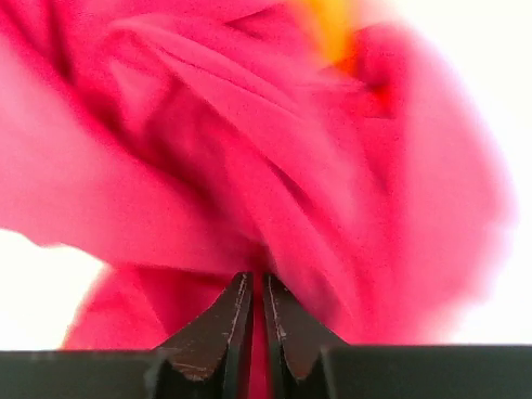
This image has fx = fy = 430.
1. Euclidean distance, fingertips → the magenta t-shirt at (239,159)?
Roughly 4 cm.
